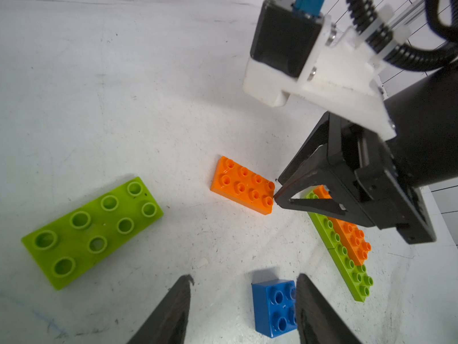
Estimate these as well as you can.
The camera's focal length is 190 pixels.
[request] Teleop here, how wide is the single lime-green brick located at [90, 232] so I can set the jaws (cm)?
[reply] 3.0 cm.
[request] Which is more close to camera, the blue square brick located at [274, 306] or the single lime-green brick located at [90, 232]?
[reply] The single lime-green brick.
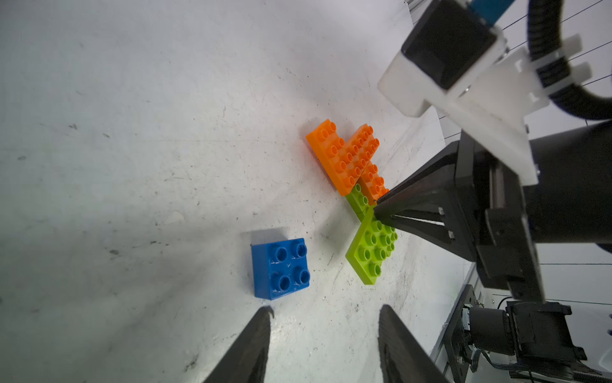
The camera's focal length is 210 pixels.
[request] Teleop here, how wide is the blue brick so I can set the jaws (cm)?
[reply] 3.6 cm.
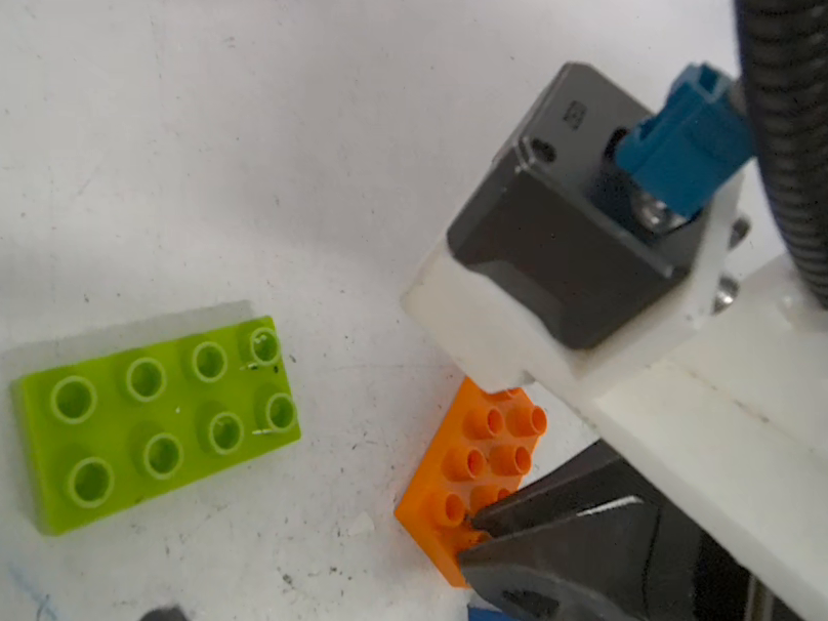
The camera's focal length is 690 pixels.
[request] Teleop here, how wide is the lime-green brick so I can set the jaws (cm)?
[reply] 3.1 cm.
